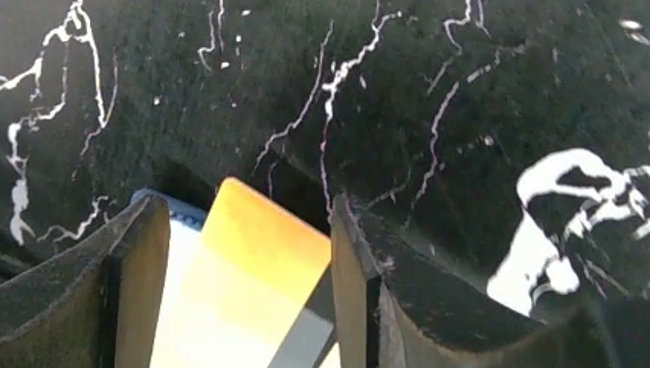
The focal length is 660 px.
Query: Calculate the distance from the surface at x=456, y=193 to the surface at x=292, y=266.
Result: 4.9cm
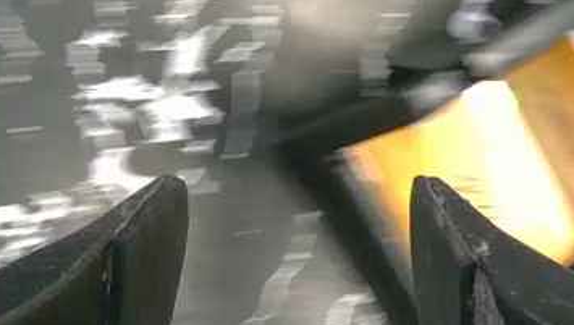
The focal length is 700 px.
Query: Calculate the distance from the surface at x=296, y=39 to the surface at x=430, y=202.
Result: 14.0cm
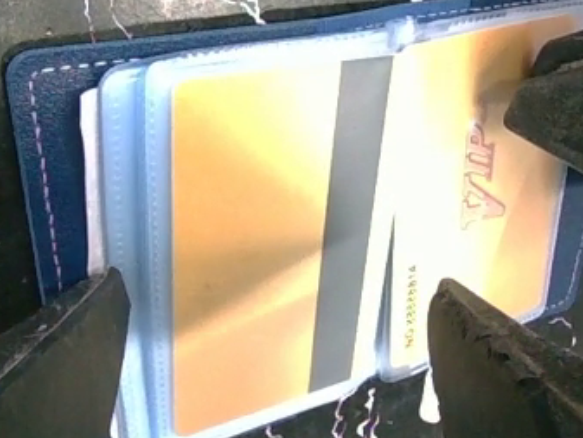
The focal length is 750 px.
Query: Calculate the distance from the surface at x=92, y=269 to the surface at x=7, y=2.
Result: 5.4cm
